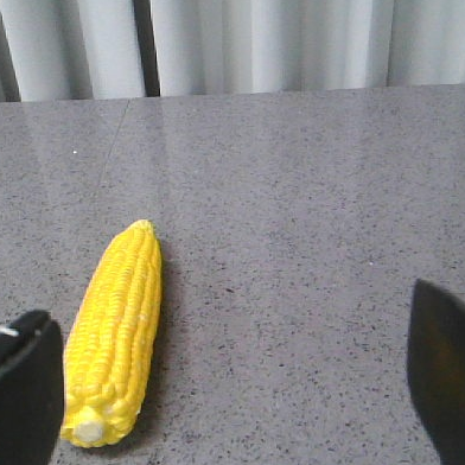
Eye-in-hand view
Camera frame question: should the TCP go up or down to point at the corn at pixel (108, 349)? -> down
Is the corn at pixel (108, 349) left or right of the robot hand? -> left
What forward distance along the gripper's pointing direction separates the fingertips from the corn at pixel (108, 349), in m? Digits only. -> 0.155
